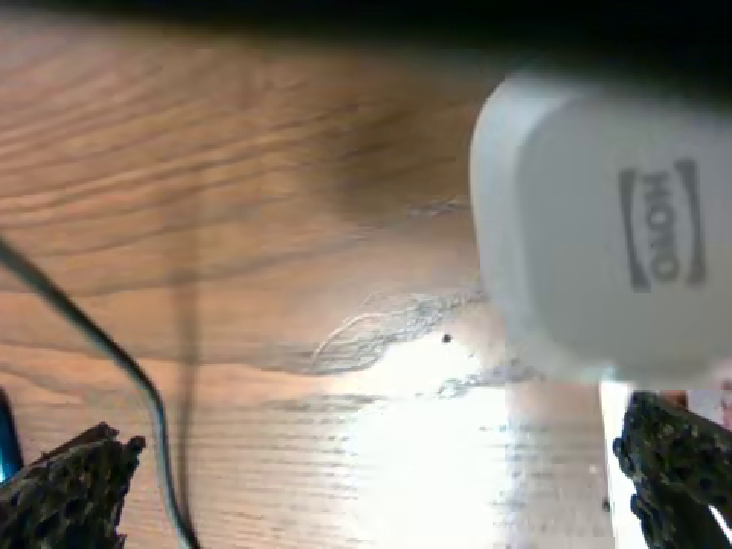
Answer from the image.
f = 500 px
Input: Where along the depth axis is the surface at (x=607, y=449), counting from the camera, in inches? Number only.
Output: 5.2
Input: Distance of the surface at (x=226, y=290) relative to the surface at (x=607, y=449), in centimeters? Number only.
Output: 12.2
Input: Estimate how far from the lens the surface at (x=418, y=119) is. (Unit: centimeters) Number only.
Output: 12.9
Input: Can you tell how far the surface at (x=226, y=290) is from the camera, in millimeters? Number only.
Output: 164
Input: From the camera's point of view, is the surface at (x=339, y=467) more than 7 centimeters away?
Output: yes
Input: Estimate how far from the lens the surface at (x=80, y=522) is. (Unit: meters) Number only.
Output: 0.078
